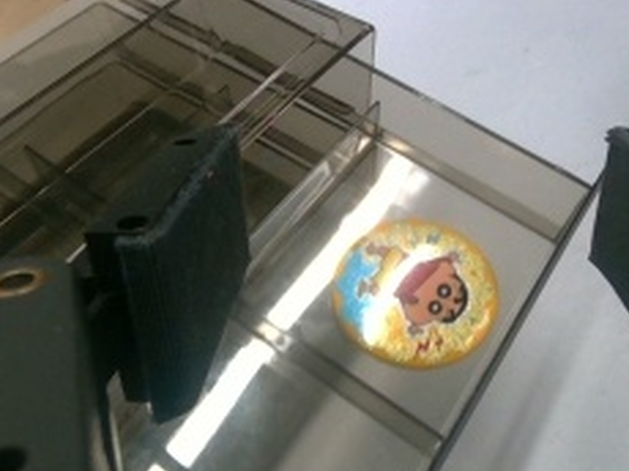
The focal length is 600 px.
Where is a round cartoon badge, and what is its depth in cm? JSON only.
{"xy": [414, 294], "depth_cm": 15.7}
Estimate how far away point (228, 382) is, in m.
0.215
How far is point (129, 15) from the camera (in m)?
0.230
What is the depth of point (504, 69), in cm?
31.9
